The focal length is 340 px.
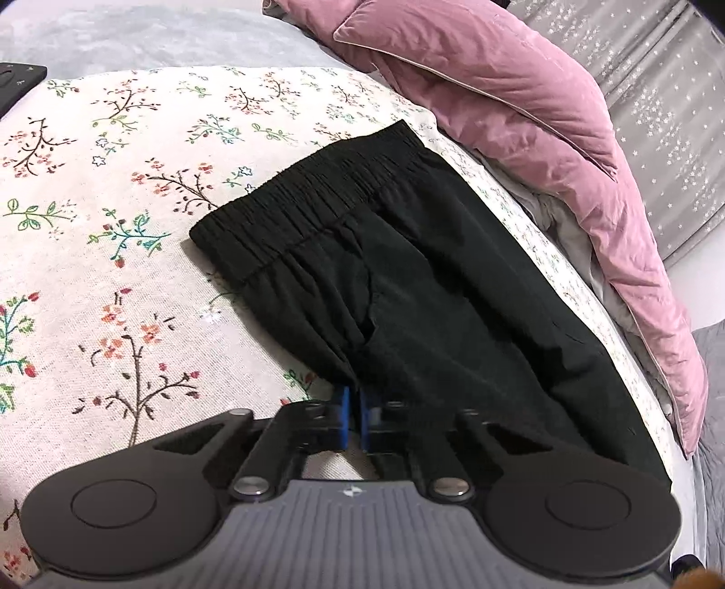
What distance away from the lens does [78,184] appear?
0.423 feet

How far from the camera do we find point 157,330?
0.404 ft

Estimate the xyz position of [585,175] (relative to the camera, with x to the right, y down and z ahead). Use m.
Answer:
(0.464, -0.280, 0.522)

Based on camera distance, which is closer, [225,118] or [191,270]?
[191,270]

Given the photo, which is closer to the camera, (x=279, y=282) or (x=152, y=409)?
(x=152, y=409)

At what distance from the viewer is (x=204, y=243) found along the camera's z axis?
148 mm

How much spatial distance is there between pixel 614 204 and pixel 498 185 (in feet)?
1.003

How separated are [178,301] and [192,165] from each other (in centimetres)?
9.8

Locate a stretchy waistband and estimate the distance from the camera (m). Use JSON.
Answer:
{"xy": [308, 198], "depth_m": 0.198}

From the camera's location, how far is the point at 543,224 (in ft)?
1.990

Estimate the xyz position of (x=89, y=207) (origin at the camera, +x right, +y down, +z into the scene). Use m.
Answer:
(-0.134, -0.055, 0.128)

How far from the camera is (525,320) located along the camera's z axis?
241mm

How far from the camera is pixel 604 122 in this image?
1.680 feet

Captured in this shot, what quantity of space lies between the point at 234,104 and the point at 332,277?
193 mm

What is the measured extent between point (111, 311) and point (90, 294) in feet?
0.044

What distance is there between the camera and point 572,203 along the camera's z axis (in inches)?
21.66

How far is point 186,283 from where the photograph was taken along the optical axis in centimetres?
14.0

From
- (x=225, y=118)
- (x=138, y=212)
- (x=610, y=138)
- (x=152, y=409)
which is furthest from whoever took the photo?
(x=610, y=138)
